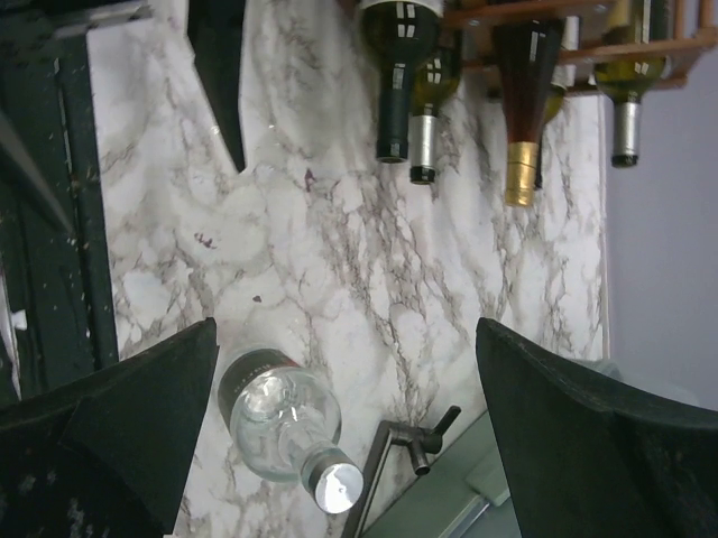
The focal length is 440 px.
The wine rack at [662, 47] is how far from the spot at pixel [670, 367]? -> ~47.0 centimeters
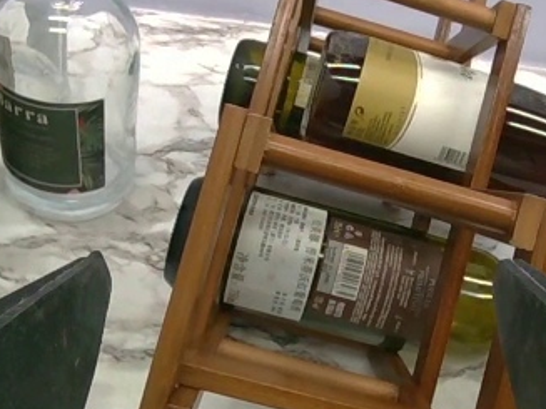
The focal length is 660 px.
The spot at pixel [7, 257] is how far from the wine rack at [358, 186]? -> ~30.8 centimeters
